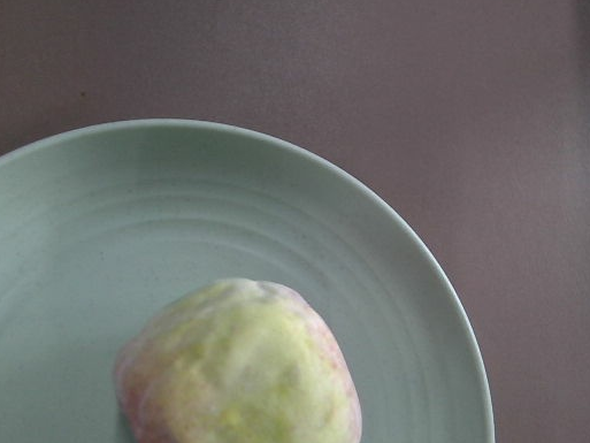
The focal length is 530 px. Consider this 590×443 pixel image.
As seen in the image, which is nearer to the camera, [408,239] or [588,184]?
[408,239]

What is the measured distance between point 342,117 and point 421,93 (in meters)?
0.039

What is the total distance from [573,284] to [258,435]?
16.8 centimetres

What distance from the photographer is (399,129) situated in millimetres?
235

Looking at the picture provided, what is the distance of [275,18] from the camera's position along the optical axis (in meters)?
0.236

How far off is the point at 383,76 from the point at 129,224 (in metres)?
0.126

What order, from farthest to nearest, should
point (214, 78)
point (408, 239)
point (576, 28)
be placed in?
point (576, 28) > point (214, 78) > point (408, 239)

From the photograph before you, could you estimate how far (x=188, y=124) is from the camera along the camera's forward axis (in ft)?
0.628

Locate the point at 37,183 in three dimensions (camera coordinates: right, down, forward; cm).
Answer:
(-9.0, -1.3, 19.0)

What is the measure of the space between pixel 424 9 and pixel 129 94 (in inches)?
5.40

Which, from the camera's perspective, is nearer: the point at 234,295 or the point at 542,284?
the point at 234,295

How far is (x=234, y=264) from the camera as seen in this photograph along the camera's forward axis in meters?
0.212

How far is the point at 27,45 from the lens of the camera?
22.1 centimetres

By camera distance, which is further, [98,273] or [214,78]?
[214,78]

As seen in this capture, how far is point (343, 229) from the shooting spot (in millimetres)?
206

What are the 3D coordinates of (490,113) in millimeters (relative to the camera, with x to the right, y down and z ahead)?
(89, -49, 241)

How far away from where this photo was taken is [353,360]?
20.9 centimetres

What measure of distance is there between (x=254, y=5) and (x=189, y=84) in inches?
1.83

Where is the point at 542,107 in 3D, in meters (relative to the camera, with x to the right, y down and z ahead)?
(0.115, -0.053, 0.245)

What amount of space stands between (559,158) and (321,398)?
172 millimetres

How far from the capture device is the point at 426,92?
0.239 metres

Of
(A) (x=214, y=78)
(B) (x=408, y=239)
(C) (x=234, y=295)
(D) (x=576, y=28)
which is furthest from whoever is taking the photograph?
(D) (x=576, y=28)

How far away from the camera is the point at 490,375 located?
222 millimetres
